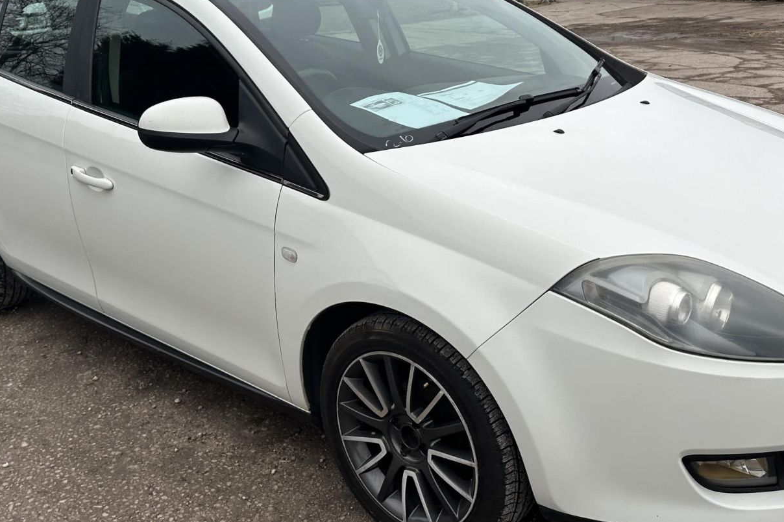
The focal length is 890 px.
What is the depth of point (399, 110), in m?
2.701
